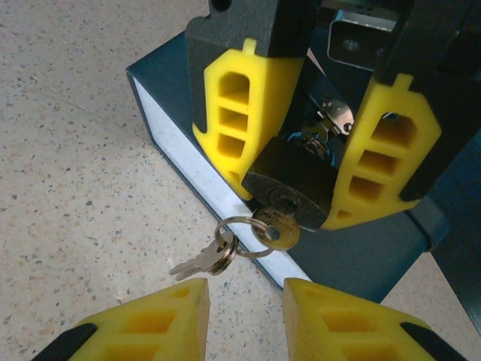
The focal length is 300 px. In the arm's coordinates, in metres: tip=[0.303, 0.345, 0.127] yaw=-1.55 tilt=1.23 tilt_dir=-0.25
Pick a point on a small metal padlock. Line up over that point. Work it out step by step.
Small metal padlock: at (289, 177)
Going straight down, the gripper lands at: (123, 348)
Offset right in the picture ≈ 0.000 m
Offset up in the picture ≈ 0.030 m
Picture right, in the arm's axes = (cos(yaw), sin(yaw)) = (cos(-1.55), sin(-1.55)) = (0.021, -1.000)
Picture up, in the arm's axes = (-sin(yaw), cos(yaw)) = (1.000, 0.021)
Move = offset right · picture right + offset up · picture up = 0.000 · (0.021, -1.000) + 0.030 · (1.000, 0.021) = (0.030, 0.001) m
New position = tip + move = (0.303, 0.345) + (0.030, 0.001) = (0.333, 0.346) m
Length of the move = √(0.030² + 0.001²) = 0.030 m
Lined up before the move (within 0.02 m)? 0.030 ≥ 0.02, so no
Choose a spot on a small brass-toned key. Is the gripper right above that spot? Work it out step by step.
Small brass-toned key: at (278, 227)
Going straight down, the gripper lands at: (123, 348)
Offset right in the picture ≈ 0.009 m
Offset up in the picture ≈ 0.024 m
Picture right, in the arm's axes = (cos(yaw), sin(yaw)) = (cos(-1.55), sin(-1.55)) = (0.021, -1.000)
Picture up, in the arm's axes = (-sin(yaw), cos(yaw)) = (1.000, 0.021)
Move = offset right · picture right + offset up · picture up = 0.009 · (0.021, -1.000) + 0.024 · (1.000, 0.021) = (0.024, -0.008) m
New position = tip + move = (0.303, 0.345) + (0.024, -0.008) = (0.327, 0.337) m
Length of the move = √(0.024² + (-0.008)²) = 0.025 m
Lined up (within 0.02 m)? 0.025 ≥ 0.02, so no
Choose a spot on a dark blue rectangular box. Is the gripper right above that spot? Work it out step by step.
Dark blue rectangular box: at (376, 263)
Going straight down, the gripper lands at: (123, 348)
Offset right in the picture ≈ 0.082 m
Offset up in the picture ≈ 0.030 m
Picture right, in the arm's axes = (cos(yaw), sin(yaw)) = (cos(-1.55), sin(-1.55)) = (0.021, -1.000)
Picture up, in the arm's axes = (-sin(yaw), cos(yaw)) = (1.000, 0.021)
Move = offset right · picture right + offset up · picture up = 0.082 · (0.021, -1.000) + 0.030 · (1.000, 0.021) = (0.032, -0.081) m
New position = tip + move = (0.303, 0.345) + (0.032, -0.081) = (0.335, 0.264) m
Length of the move = √(0.032² + (-0.081)²) = 0.087 m
Lined up (within 0.02 m)? 0.087 ≥ 0.02, so no
